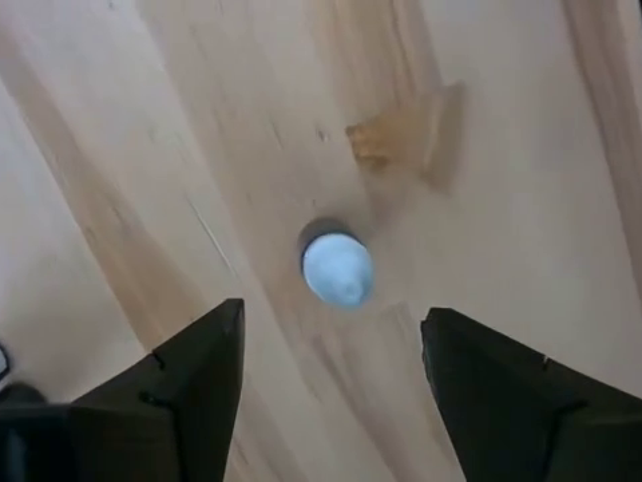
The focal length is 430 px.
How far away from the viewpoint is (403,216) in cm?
14.7

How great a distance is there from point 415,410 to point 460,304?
4.4cm

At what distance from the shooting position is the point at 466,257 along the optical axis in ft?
0.501

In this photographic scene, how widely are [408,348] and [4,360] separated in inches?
5.52

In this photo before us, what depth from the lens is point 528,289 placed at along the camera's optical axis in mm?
158

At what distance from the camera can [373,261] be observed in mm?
149

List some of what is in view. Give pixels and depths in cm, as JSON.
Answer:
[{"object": "white cap", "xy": [336, 269], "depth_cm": 11.0}]

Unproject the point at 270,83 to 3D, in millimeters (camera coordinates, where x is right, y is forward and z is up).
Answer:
(-16, 133, 48)

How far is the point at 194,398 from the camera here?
65 mm

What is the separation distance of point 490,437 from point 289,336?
0.280 feet

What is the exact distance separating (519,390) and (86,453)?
62mm

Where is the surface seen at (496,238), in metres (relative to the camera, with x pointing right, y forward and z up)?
(0.060, 0.152, 0.001)

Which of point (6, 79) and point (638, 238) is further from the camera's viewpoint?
point (638, 238)

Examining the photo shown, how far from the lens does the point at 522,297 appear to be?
0.520 ft

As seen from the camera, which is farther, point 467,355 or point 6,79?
point 6,79

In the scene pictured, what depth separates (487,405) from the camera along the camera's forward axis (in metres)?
0.079

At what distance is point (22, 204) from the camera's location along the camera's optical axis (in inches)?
5.23

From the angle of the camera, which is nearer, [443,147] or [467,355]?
[467,355]
